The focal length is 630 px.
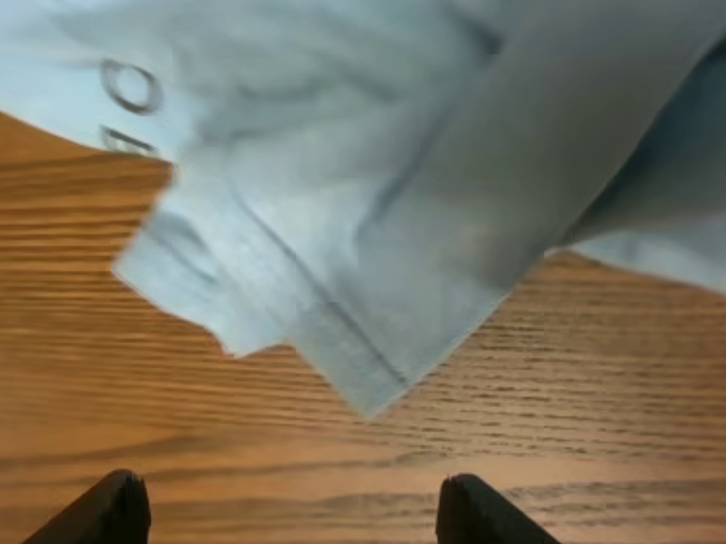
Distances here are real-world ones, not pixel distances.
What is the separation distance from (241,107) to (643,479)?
0.140 m

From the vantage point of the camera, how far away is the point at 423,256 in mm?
159

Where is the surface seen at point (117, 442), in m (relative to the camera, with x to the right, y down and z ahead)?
(-0.083, 0.057, 0.203)

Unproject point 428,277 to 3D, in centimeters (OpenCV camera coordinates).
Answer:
(1.6, 0.1, 16.0)

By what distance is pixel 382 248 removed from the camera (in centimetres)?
16.1

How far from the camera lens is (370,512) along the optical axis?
189 millimetres

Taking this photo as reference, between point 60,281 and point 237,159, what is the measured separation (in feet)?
0.246

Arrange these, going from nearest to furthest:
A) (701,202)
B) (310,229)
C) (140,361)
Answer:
1. (701,202)
2. (310,229)
3. (140,361)

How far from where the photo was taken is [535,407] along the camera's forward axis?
16.8 centimetres

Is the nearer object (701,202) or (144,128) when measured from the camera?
(701,202)

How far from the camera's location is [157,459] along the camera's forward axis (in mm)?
201

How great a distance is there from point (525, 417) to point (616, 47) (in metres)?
0.091

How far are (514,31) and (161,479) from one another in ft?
0.554

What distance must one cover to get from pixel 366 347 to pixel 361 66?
7.1 centimetres

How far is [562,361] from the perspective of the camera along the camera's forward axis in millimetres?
163

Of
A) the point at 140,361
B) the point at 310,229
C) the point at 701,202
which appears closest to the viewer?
the point at 701,202

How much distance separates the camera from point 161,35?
0.156m

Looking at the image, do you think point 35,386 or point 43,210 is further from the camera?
point 35,386

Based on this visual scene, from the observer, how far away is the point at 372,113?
154 mm

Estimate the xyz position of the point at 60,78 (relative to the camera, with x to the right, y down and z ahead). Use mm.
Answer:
(-84, -54, 166)

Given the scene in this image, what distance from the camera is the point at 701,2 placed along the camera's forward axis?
5.26 inches

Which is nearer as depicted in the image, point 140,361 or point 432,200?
point 432,200

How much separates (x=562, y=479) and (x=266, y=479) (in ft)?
0.281
